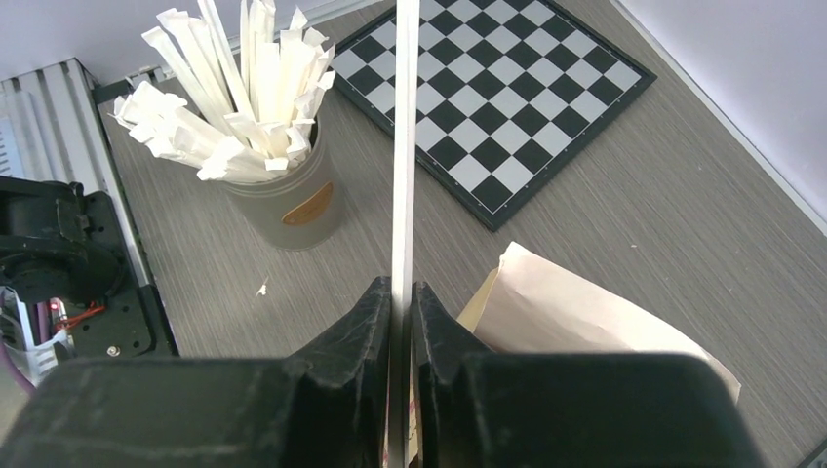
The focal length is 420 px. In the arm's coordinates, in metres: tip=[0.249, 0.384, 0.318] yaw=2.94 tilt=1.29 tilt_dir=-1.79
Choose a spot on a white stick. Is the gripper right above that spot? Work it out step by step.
White stick: at (400, 272)
Where the gripper would land: (399, 290)
Gap right in the picture ≈ -0.001 m
Gap up in the picture ≈ -0.002 m
Picture right, in the arm's axes = (cos(yaw), sin(yaw)) = (cos(2.94), sin(2.94)) = (-0.980, 0.200)
Picture up, in the arm's axes = (-sin(yaw), cos(yaw)) = (-0.200, -0.980)
Move = gap right * picture right + gap up * picture up = -0.001 * (-0.980, 0.200) + (-0.002) * (-0.200, -0.980) = (0.001, 0.002) m
Goal = tip + move = (0.249, 0.384) + (0.001, 0.002) = (0.250, 0.386) m
Length of the move = sqrt(0.001^2 + 0.002^2) = 0.002 m
Lined up (within 0.02 m)? 0.002 < 0.02, so yes
